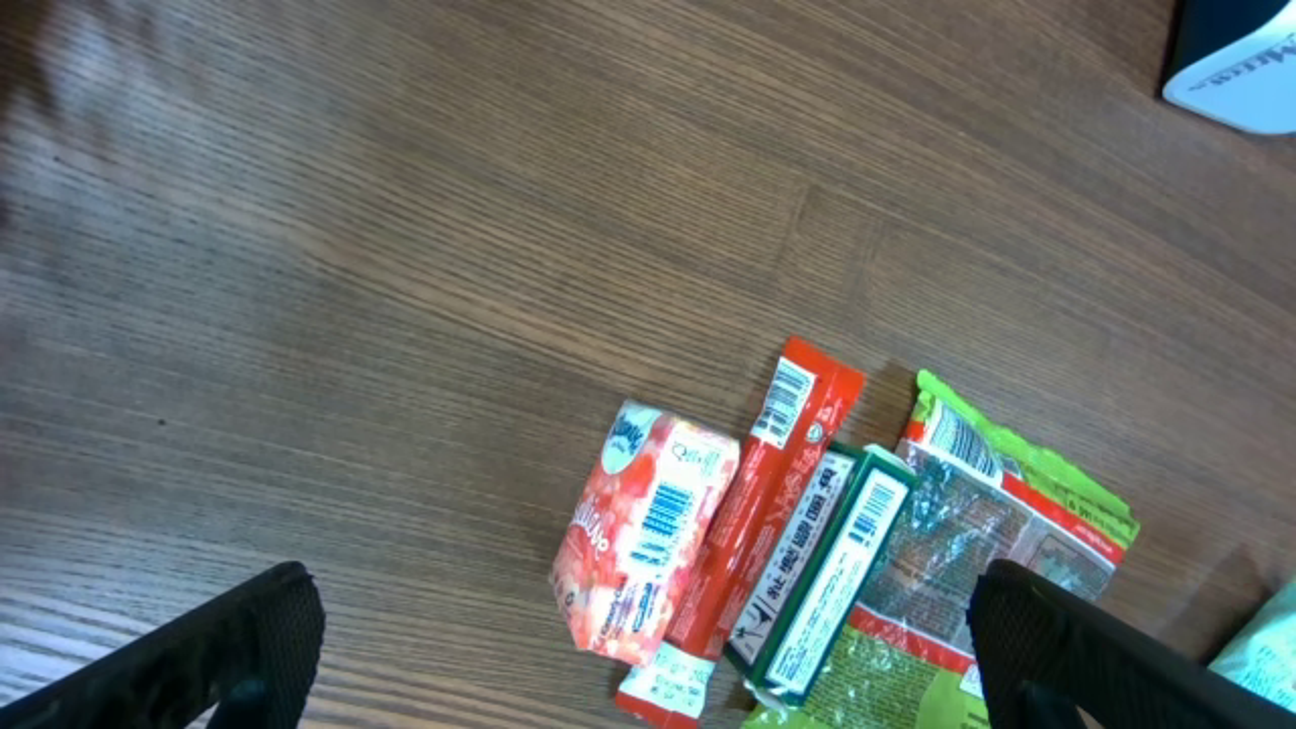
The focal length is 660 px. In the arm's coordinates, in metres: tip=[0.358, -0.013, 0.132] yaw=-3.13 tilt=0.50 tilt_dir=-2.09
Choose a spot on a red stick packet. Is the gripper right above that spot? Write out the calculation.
Red stick packet: at (817, 385)
Going straight down, the gripper lands at: (539, 447)
Error right in the picture ≈ 0.105 m
Error up in the picture ≈ 0.022 m
Picture right, in the arm's axes = (cos(yaw), sin(yaw)) = (cos(-3.13), sin(-3.13)) = (-1.000, -0.012)
Picture up, in the arm's axes = (-sin(yaw), cos(yaw)) = (0.012, -1.000)
Move = error right × picture right + error up × picture up = 0.105 × (-1.000, -0.012) + 0.022 × (0.012, -1.000) = (-0.105, -0.023) m
Target = tip + move = (0.358, -0.013) + (-0.105, -0.023) = (0.253, -0.036) m
Length of the move = √((-0.105)² + (-0.023)²) = 0.107 m
Lined up (within 0.02 m)? 0.107 ≥ 0.02, so no
